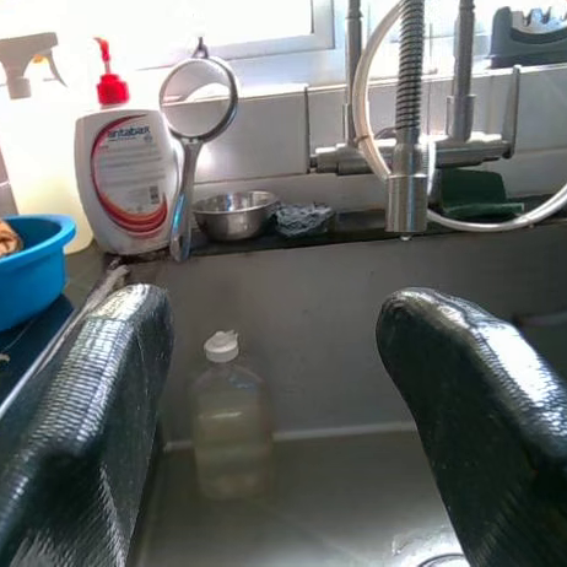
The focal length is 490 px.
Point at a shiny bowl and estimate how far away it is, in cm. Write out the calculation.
Location: (232, 216)
Edge pixels: (197, 221), (273, 211)
Span in pixels = √((273 − 197)² + (221 − 211)²) = 77 px
Actual span ≈ 7.6 cm
Distance = focal length × actual span / span in pixels = 490 × 7.6 / 77 = 48.4 cm
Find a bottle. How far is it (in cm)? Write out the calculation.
Location: (228, 400)
Edge pixels: (192, 417), (269, 412)
Span in pixels = √((269 − 192)² + (417 − 412)²) = 77 px
Actual span ≈ 7.6 cm
Distance = focal length × actual span / span in pixels = 490 × 7.6 / 77 = 48.4 cm
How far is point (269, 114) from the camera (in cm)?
49.8
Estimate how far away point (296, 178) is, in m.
0.509
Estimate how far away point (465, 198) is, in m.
0.500
